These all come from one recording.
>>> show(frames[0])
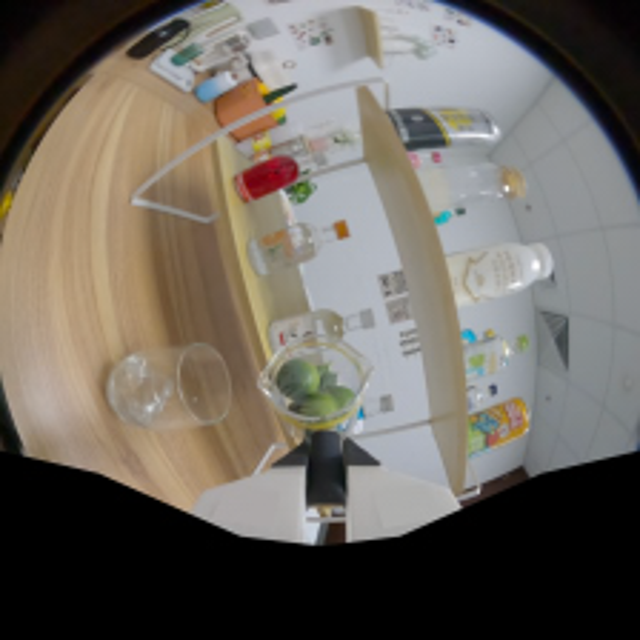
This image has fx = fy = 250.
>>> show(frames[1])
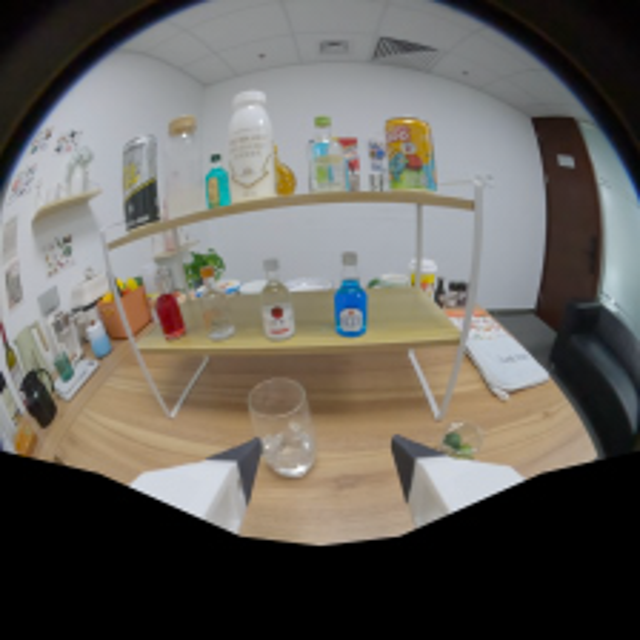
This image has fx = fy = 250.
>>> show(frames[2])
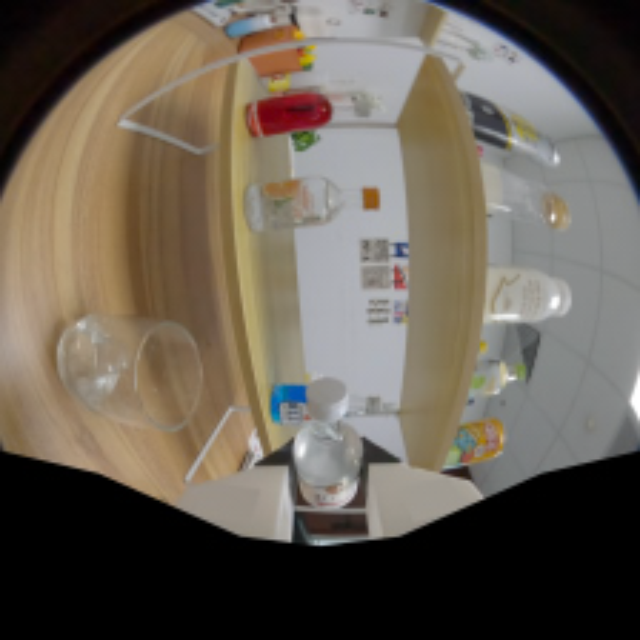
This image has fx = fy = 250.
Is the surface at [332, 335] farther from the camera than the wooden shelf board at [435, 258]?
Yes

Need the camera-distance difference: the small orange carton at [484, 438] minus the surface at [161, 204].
Around -34 mm, I think.

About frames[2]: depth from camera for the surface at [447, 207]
Roughly 175 mm from the viewpoint.

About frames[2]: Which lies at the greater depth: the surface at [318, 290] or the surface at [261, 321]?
The surface at [318, 290] lies farther out.

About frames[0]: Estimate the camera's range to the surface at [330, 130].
Roughly 1107 mm.

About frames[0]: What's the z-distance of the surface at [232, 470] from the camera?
329 mm, roughly.

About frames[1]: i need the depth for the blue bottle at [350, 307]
The camera is 286 mm from the blue bottle at [350, 307].

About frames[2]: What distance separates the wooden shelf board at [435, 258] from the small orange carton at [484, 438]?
It comes to 208 mm.

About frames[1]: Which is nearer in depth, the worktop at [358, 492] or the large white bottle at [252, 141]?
That would be the large white bottle.

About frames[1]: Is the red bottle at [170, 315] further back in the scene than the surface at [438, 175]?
No

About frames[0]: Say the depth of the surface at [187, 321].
The surface at [187, 321] sits about 334 mm away.

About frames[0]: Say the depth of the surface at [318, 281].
2057 mm from the camera.

